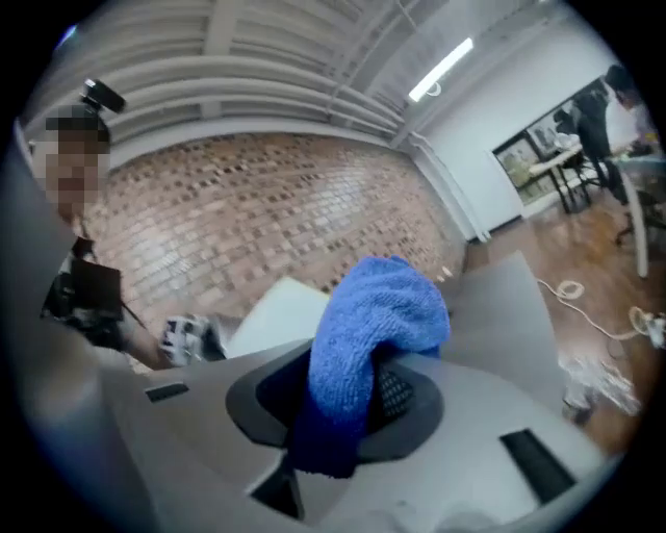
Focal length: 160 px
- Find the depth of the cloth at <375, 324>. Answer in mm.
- The depth is 79 mm.
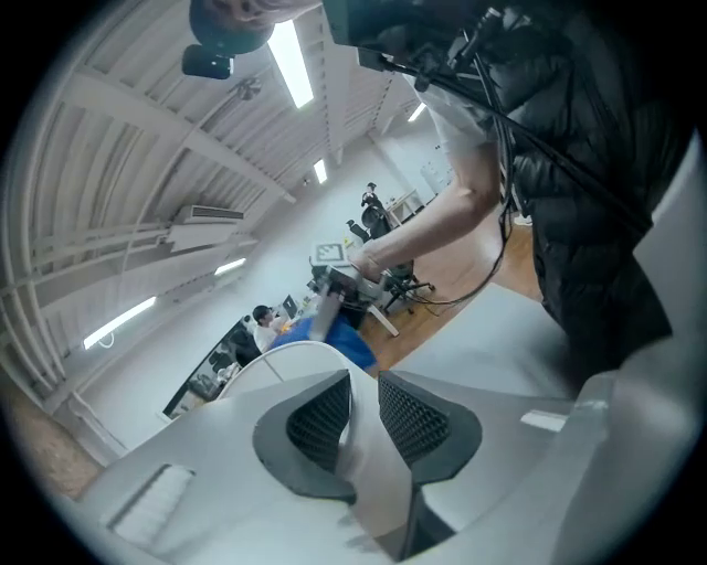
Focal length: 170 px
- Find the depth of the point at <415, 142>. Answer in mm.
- The depth is 3804 mm.
